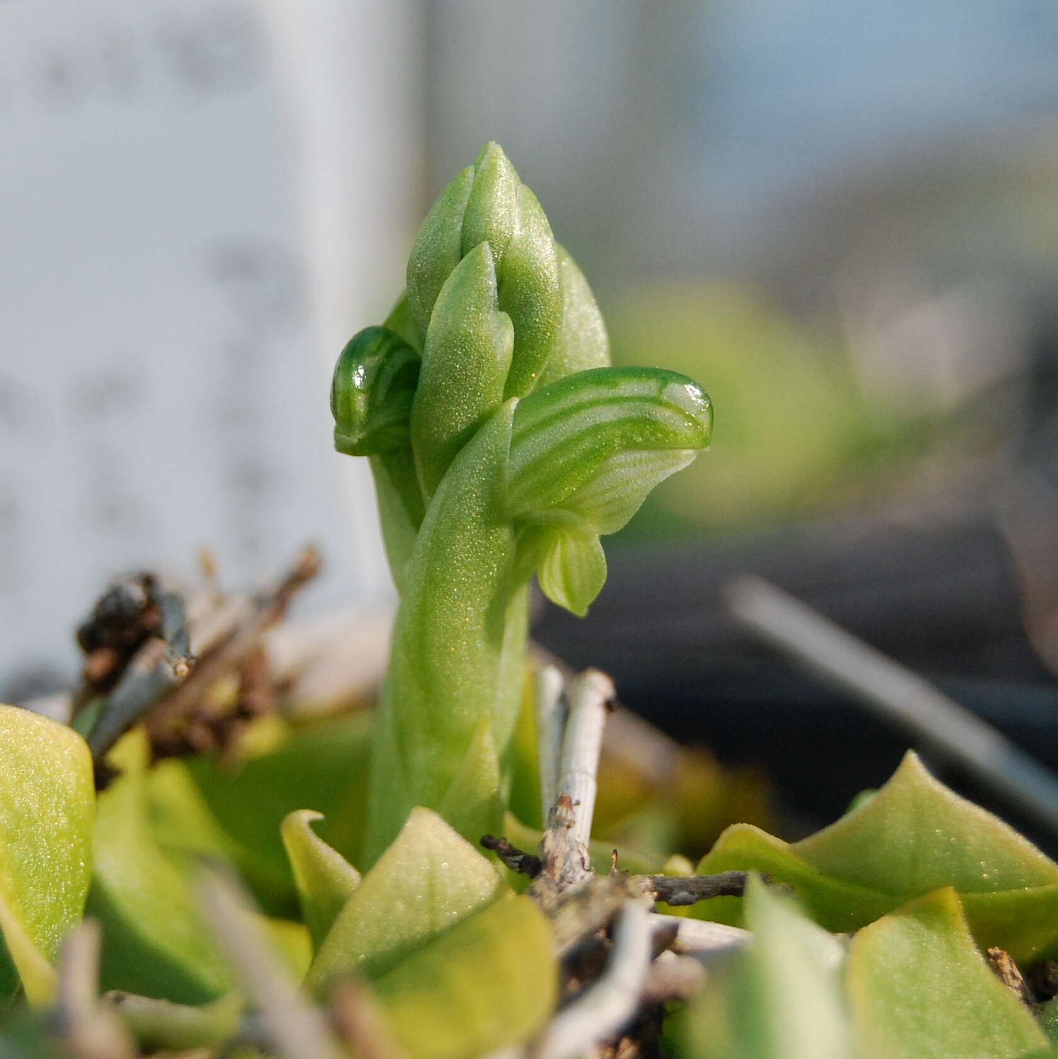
The z-distance from the camera to the curved green leaf tip near 317,872 is 9 cm.
The pale dried stick near 583,748 is at a depth of 9 cm.
